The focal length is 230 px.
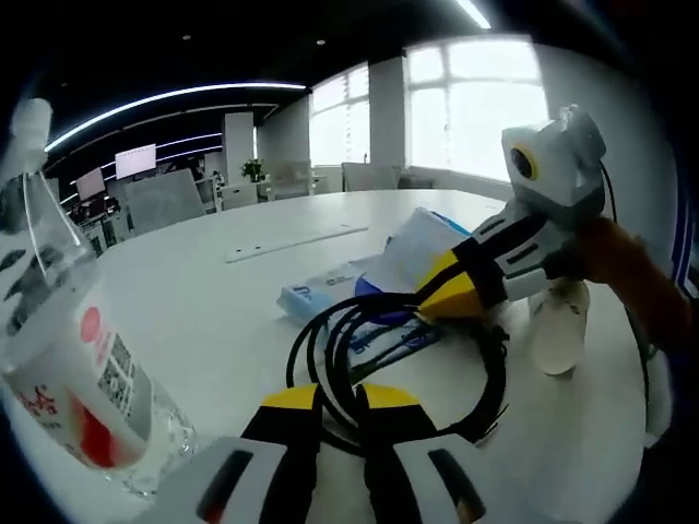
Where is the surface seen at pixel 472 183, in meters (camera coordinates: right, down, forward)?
(1.378, -0.989, 2.128)

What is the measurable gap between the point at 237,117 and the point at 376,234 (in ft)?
21.395

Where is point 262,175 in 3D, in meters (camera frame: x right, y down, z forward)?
(-1.418, -1.654, 3.436)

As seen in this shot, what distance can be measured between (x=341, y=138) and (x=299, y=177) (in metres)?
1.725

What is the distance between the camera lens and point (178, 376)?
0.135m

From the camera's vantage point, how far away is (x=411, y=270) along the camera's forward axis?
0.230m

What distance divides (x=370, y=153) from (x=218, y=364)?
384.6 centimetres

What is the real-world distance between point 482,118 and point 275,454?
2.832 meters

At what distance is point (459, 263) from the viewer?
6.94 inches

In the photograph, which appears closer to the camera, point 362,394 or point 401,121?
point 362,394

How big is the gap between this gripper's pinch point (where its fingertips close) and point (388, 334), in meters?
0.071

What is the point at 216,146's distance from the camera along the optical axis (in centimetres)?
516.6

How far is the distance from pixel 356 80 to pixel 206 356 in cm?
461.0

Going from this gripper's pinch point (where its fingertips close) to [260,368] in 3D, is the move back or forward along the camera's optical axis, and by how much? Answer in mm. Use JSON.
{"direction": "forward", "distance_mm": 31}

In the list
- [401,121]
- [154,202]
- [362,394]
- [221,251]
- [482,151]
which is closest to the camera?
[362,394]

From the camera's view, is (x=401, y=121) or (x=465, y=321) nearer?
(x=465, y=321)

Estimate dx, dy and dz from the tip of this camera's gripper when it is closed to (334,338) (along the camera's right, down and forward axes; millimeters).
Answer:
(-7, -2, 44)

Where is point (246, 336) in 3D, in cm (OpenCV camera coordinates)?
(-9.0, 5.6, 18.6)

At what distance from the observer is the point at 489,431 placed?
0.099 m

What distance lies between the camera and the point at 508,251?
158 millimetres

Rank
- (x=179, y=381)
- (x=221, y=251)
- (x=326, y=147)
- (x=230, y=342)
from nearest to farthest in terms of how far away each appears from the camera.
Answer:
(x=179, y=381) → (x=230, y=342) → (x=221, y=251) → (x=326, y=147)

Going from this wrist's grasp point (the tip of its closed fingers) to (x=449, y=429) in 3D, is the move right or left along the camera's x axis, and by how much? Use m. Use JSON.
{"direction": "right", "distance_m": 0.064}

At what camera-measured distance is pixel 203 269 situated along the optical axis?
308 mm

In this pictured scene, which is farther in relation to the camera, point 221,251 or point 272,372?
point 221,251

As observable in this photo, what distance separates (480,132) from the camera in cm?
184.4

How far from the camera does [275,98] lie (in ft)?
14.576

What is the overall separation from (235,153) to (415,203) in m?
5.925
